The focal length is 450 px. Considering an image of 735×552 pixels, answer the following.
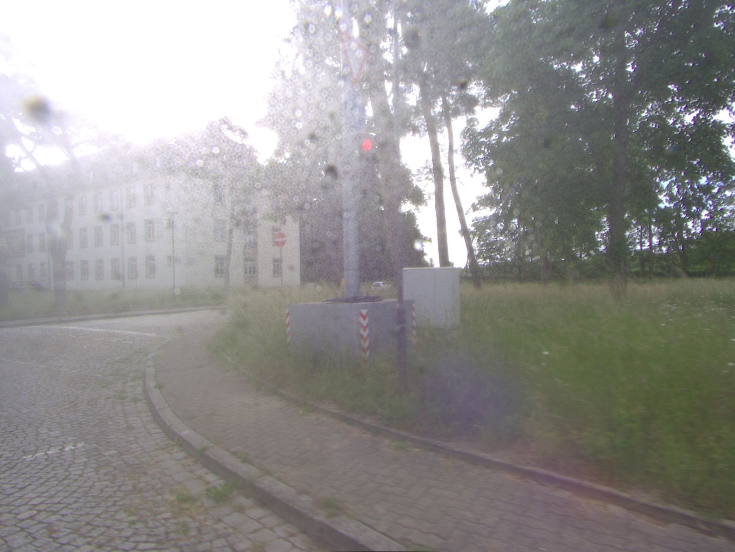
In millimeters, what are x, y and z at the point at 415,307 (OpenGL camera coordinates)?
(761, -486, -7045)

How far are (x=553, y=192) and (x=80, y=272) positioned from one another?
176ft

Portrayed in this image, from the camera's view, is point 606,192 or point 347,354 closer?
point 347,354

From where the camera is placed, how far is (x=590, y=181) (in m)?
16.5

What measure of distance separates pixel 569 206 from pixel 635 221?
3118 millimetres

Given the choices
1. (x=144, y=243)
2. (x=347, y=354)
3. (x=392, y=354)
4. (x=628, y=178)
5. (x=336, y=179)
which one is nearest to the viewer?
(x=392, y=354)

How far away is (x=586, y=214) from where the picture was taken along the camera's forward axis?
675 inches

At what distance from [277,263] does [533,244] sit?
2896 cm

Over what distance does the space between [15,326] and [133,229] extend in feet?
111

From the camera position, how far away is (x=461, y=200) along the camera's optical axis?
1264 inches

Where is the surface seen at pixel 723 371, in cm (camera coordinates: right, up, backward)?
(284, -73, -349)

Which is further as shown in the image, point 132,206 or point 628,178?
point 132,206

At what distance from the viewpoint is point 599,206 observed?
1536cm

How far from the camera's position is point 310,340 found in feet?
20.7

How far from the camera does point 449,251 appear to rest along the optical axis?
17.7m

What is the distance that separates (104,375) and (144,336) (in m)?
6.07

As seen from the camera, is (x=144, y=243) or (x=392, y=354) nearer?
(x=392, y=354)

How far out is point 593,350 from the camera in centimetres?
458

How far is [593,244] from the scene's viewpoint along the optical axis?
690 inches

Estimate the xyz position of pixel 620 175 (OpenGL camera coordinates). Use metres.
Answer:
(8.88, 3.36, -15.56)

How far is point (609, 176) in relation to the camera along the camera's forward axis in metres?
14.7

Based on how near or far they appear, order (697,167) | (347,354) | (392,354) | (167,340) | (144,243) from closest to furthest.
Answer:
(392,354)
(347,354)
(167,340)
(697,167)
(144,243)

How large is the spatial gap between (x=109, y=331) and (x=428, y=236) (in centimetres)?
1503
